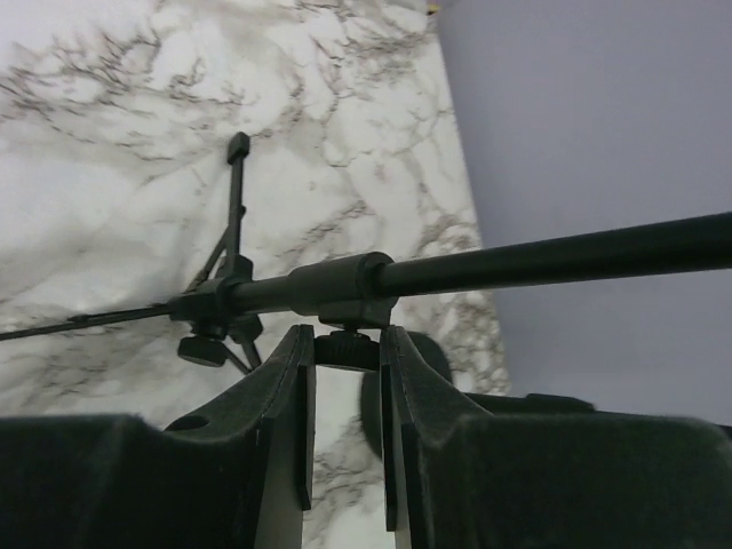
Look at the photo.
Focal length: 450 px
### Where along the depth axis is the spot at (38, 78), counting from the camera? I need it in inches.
8.4 in

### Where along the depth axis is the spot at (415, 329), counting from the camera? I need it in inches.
15.7 in

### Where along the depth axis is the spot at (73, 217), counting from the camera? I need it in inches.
8.6 in

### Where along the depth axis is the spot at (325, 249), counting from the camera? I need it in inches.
13.1 in

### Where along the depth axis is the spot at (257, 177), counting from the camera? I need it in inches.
11.7 in

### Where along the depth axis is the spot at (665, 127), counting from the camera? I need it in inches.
15.7 in

